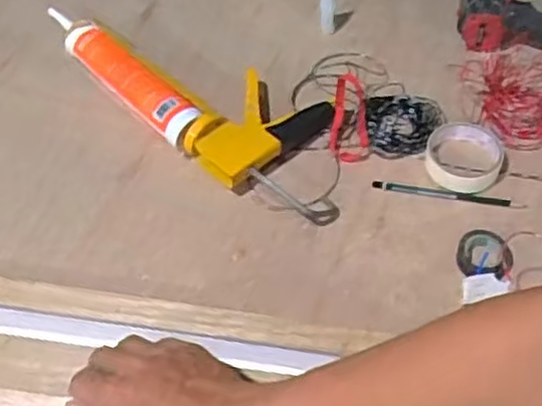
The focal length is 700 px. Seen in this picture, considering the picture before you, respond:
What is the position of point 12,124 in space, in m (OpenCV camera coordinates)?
(-0.294, -0.095, 0.863)

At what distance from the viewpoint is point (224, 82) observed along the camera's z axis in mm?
904

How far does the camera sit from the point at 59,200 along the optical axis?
0.79m

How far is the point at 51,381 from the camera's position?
2.101 feet

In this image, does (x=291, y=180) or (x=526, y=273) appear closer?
(x=526, y=273)

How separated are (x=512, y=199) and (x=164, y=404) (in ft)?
1.39

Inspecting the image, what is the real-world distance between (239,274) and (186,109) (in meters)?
0.20

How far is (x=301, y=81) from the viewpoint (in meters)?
0.88

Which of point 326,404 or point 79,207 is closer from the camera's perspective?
point 326,404

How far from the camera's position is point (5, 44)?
954 millimetres

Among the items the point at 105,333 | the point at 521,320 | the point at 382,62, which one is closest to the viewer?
the point at 521,320

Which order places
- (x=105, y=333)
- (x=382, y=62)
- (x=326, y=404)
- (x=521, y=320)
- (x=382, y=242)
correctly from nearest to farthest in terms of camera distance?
(x=521, y=320)
(x=326, y=404)
(x=105, y=333)
(x=382, y=242)
(x=382, y=62)

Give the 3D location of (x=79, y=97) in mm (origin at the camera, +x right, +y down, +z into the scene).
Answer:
(-221, -126, 861)

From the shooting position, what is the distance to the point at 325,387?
0.45m

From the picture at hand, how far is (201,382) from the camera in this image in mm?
533

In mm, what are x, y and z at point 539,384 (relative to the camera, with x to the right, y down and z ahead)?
(140, 95, 356)

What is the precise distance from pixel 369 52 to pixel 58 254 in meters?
0.44

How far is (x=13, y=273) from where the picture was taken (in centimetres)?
72.5

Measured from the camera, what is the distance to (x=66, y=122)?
2.782 feet

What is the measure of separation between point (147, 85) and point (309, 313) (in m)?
0.31

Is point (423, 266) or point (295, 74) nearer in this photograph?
point (423, 266)

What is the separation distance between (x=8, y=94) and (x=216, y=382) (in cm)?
52.0

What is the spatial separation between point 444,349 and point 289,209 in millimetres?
381
